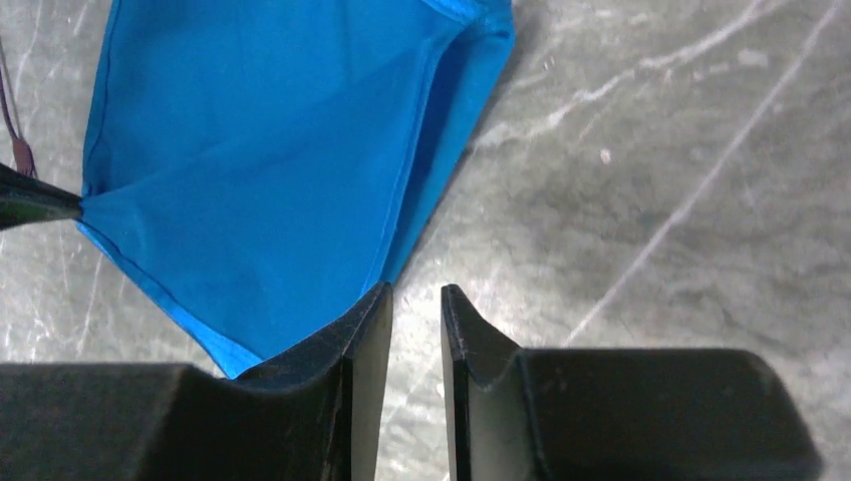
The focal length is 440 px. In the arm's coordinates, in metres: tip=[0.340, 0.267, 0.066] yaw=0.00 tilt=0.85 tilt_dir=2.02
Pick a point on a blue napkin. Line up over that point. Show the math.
Blue napkin: pixel (285, 114)
Spot straight below the gripper: (475, 266)
Gap right in the picture ≈ -0.102 m
Gap up in the picture ≈ 0.073 m
Picture right, in the arm's axes = (cos(yaw), sin(yaw)) = (cos(0.00), sin(0.00)) = (1.000, 0.000)
Picture up, in the arm's axes = (-sin(yaw), cos(yaw)) = (0.000, 1.000)
Move = gap right · picture right + gap up · picture up = -0.102 · (1.000, 0.000) + 0.073 · (0.000, 1.000) = (-0.102, 0.073) m
Target = tip + move = (0.340, 0.267) + (-0.102, 0.073) = (0.238, 0.340) m
Length of the move = √((-0.102)² + 0.073²) = 0.125 m
Lined up before moving (within 0.02 m)? 0.125 ≥ 0.02, so no
